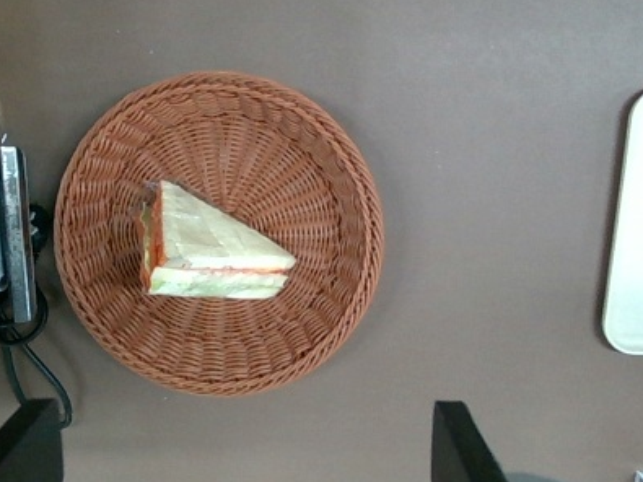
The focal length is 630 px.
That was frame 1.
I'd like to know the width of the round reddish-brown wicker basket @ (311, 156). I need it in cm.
29.1 centimetres

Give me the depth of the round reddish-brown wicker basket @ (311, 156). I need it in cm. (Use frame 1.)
58.4 centimetres

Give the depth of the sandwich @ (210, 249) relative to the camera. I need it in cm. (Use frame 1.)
51.5 centimetres

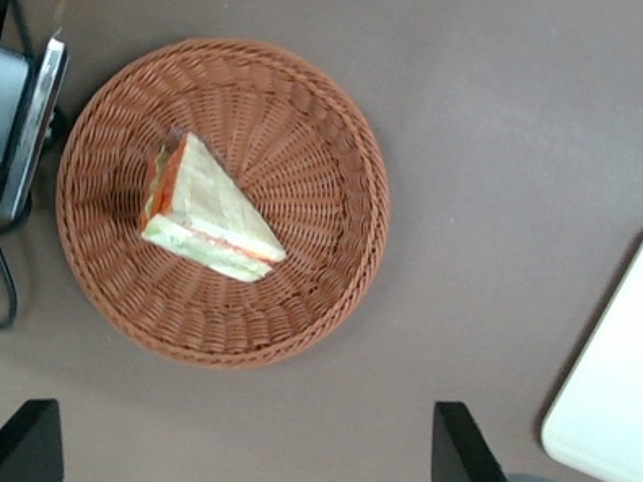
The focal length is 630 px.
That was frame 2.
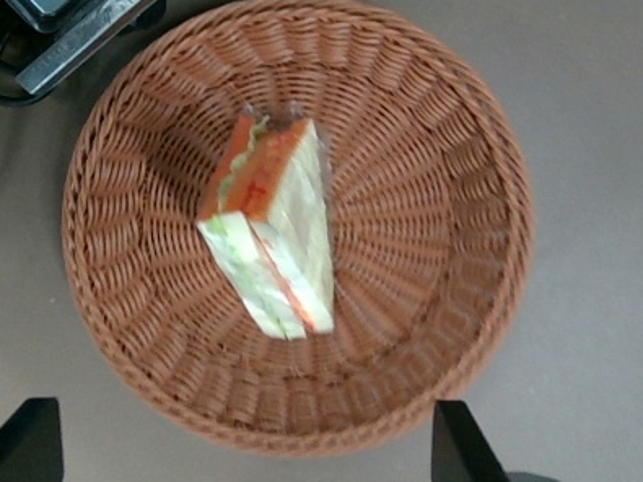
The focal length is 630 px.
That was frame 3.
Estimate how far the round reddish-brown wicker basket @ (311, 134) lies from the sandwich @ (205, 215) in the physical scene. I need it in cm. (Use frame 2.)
13.7 centimetres

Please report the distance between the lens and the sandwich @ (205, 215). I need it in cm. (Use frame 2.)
49.9 centimetres

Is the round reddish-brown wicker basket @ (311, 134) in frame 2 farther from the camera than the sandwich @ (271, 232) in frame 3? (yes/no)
yes

